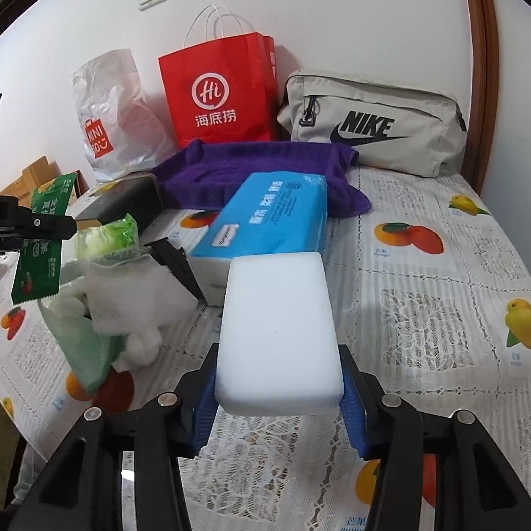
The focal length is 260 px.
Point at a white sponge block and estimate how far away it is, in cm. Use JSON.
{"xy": [277, 351], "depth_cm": 10.1}
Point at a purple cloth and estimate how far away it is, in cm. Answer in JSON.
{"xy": [202, 176], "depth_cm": 42.1}
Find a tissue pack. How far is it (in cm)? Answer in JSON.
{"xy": [277, 212], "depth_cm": 20.4}
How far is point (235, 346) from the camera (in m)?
0.104
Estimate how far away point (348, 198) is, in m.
0.292
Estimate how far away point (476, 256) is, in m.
0.238
